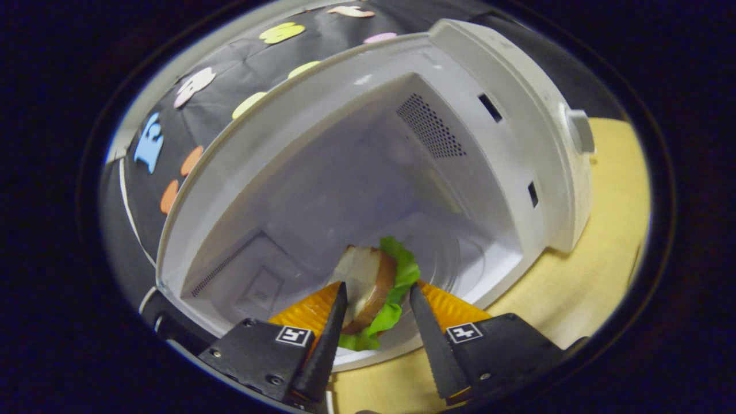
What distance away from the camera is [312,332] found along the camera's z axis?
0.210 ft

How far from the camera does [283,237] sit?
364mm

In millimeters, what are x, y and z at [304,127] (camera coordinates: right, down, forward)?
(-29, -41, 69)

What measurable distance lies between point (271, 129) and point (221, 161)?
3.1 centimetres

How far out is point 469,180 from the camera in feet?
0.413

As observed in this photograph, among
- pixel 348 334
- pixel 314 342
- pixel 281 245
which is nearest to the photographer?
pixel 314 342

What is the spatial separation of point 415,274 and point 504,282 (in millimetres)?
93

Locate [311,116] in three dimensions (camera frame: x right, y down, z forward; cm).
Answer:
(-2.6, -4.7, 6.8)

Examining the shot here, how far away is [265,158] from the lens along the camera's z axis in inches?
2.76

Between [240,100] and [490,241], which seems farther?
[240,100]

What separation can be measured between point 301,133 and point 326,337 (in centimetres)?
10.7

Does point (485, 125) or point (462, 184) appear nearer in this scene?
point (485, 125)

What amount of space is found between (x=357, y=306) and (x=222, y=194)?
0.114 meters

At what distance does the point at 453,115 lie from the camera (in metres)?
0.083

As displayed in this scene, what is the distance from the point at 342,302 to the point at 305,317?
3.4 cm

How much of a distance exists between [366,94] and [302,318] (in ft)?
0.441

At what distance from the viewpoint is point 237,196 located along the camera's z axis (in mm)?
74

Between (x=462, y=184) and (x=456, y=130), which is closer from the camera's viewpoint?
(x=456, y=130)

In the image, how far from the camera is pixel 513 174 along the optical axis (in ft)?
0.308

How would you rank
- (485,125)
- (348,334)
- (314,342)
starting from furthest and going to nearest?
(348,334) > (485,125) > (314,342)

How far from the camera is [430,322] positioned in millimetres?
78

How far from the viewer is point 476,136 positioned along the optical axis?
0.279 ft

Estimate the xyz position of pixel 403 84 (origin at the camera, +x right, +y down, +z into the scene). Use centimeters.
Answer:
(1.9, -8.5, 8.2)
